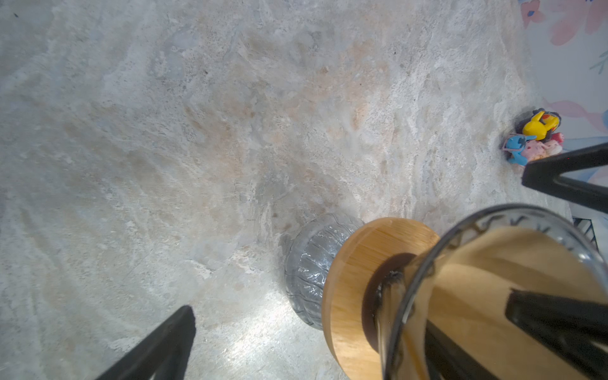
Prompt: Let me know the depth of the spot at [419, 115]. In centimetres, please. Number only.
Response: 28.0

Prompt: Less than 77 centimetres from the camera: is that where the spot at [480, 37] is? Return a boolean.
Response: true

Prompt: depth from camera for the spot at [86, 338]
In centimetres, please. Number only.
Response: 16.5

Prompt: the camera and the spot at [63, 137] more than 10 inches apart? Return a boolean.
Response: false

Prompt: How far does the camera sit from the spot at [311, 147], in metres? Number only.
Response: 0.227

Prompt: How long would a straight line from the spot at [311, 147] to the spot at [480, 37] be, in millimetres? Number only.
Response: 324

